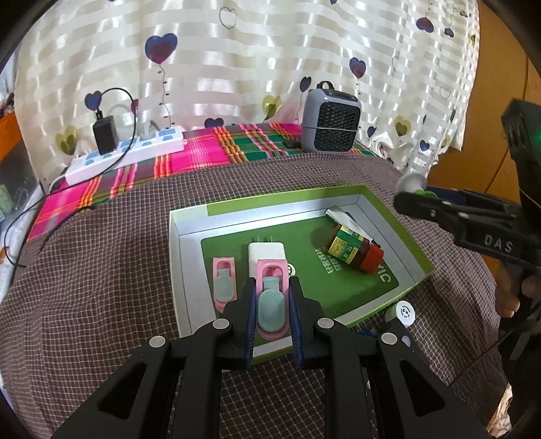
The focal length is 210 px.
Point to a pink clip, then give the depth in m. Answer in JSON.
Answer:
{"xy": [223, 284], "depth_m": 0.151}

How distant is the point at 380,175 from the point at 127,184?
45.6 centimetres

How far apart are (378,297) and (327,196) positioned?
13.0 centimetres

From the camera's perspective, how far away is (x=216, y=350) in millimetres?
63

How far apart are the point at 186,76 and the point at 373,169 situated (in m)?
0.423

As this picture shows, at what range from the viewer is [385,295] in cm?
17.9

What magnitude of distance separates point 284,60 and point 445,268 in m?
0.496

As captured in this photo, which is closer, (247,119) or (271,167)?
(271,167)

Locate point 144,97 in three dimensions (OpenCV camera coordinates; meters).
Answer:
(-0.252, -0.266, 0.299)

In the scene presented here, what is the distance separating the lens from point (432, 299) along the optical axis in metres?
0.181

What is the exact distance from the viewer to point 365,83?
0.439 m

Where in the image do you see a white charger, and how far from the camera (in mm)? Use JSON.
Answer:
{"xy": [265, 253], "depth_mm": 177}

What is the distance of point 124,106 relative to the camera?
0.972 ft

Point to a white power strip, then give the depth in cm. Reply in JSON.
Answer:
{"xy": [128, 155], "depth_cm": 29.1}

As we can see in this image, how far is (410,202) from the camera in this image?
132 millimetres

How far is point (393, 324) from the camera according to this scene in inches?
5.56

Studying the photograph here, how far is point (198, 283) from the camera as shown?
17.0 cm

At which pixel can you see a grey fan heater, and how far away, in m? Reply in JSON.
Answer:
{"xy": [330, 122], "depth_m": 0.321}

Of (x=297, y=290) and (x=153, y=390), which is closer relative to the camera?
(x=153, y=390)

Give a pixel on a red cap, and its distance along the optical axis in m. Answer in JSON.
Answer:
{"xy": [372, 259], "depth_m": 0.178}

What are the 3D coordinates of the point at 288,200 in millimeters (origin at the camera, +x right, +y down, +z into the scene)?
(20, -32, 224)

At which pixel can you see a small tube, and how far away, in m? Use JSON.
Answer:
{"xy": [342, 216], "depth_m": 0.236}

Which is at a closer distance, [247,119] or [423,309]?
[423,309]
